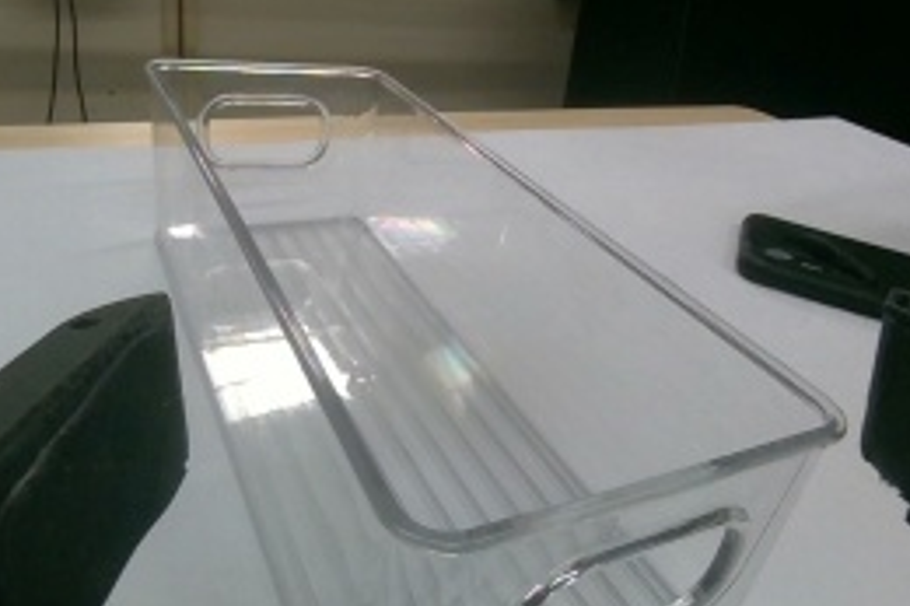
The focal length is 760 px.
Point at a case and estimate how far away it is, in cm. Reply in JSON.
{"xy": [523, 443], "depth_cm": 24.1}
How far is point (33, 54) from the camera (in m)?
1.33
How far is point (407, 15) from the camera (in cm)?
171.8
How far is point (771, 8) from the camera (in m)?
1.48
